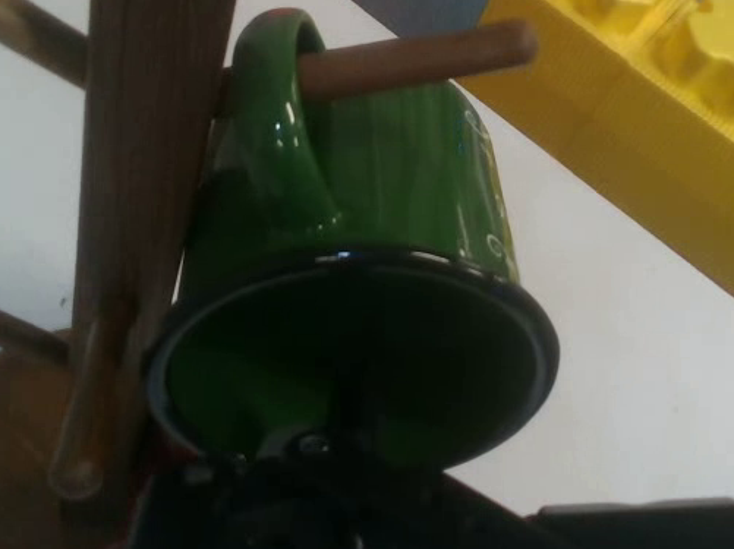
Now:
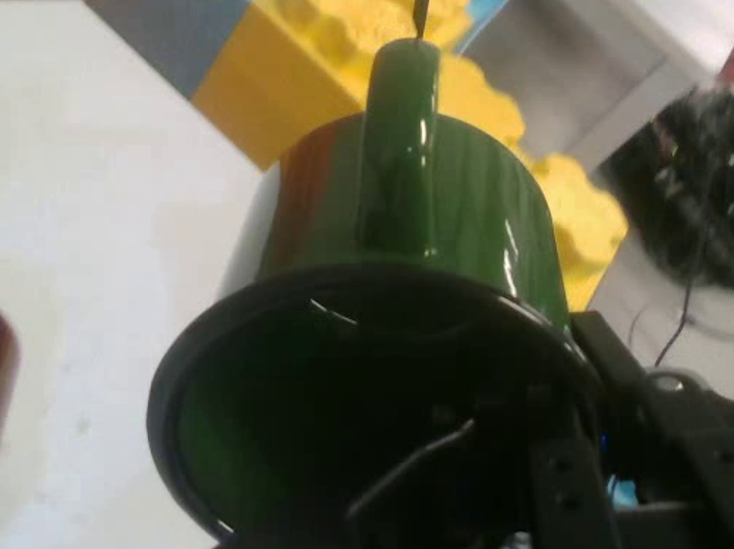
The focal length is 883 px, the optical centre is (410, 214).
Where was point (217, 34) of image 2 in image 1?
[470, 8]
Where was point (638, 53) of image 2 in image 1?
out of view
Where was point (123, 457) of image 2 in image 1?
hidden
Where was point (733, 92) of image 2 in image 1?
out of view
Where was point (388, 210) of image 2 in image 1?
moved
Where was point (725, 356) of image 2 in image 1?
out of view
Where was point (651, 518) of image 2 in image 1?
on the gripper
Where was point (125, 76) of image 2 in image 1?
hidden
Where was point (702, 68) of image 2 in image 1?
out of view
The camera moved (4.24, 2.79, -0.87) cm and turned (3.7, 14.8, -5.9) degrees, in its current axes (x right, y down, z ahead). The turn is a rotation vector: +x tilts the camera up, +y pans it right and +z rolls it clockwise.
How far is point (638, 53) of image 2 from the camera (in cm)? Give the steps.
Match in image 1: out of view, so can't triangulate
Depth ≈ 125.1 cm
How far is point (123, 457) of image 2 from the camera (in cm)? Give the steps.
Match in image 1: hidden, so can't triangulate
Depth ≈ 43.7 cm
